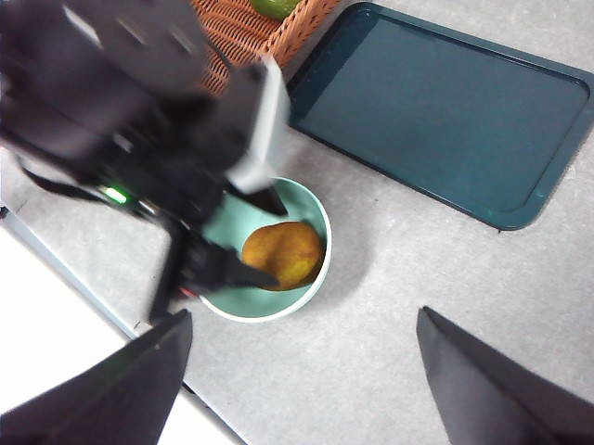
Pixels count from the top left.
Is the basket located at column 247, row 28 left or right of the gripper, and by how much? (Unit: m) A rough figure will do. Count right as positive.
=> -0.07
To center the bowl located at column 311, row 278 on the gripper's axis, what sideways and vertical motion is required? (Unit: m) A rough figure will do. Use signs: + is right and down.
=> 0.01, 0.10
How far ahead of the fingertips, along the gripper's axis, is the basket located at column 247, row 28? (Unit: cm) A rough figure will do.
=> 43
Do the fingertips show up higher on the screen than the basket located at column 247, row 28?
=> no
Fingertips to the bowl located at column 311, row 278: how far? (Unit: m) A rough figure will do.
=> 0.22
